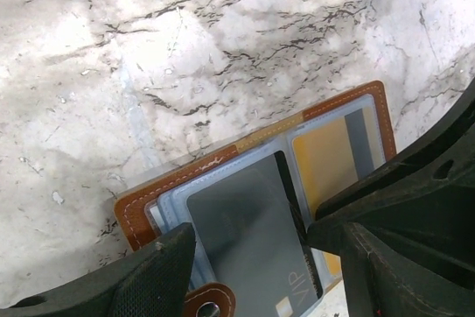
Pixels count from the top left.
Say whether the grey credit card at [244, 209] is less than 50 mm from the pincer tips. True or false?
True.
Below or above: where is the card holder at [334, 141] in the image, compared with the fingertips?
Above.
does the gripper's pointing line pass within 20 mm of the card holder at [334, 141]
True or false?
False.
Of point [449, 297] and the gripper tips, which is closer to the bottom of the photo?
Point [449, 297].
